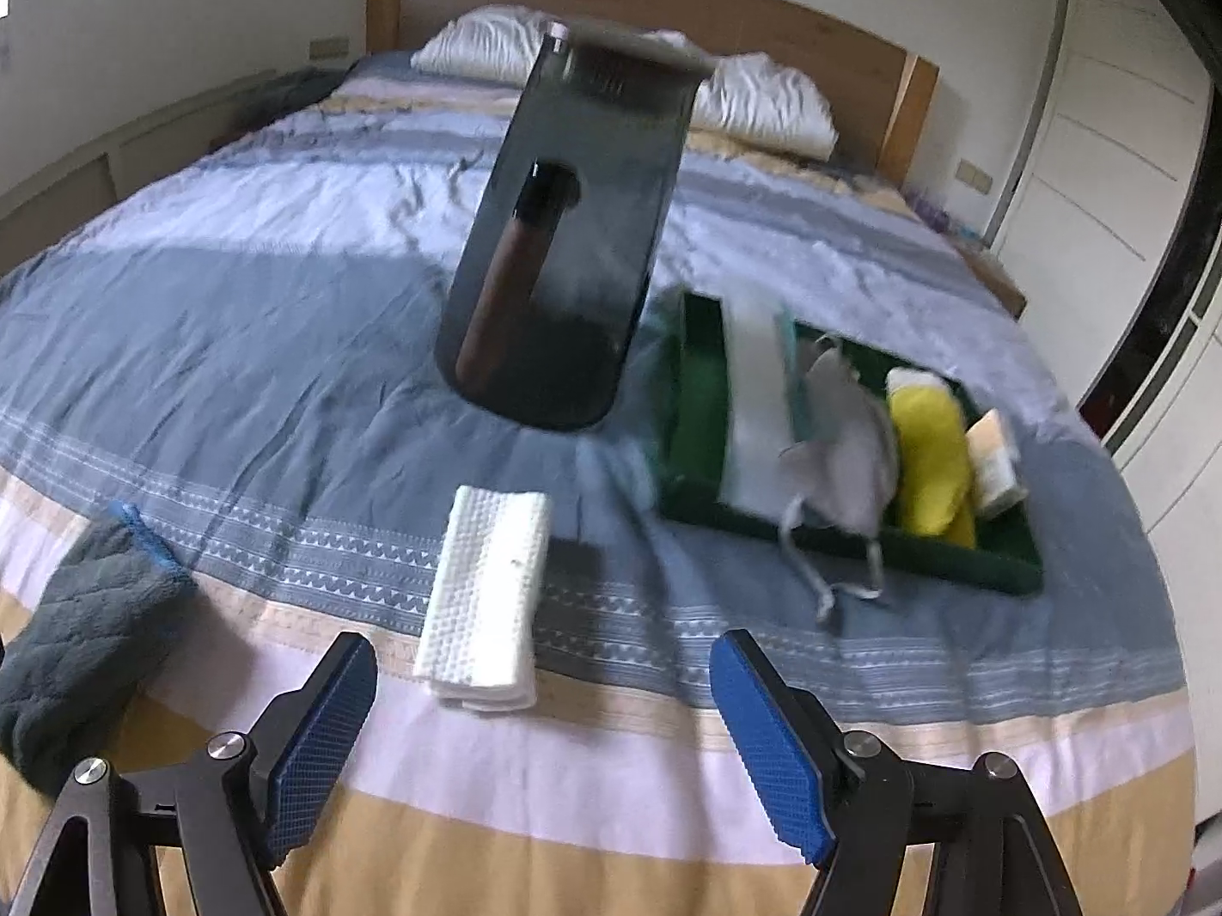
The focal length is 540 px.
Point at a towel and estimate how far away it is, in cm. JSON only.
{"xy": [474, 656], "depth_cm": 22.0}
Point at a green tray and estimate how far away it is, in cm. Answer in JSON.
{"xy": [1005, 563], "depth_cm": 28.7}
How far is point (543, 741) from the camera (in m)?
0.221
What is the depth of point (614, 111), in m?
0.215
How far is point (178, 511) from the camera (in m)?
0.268
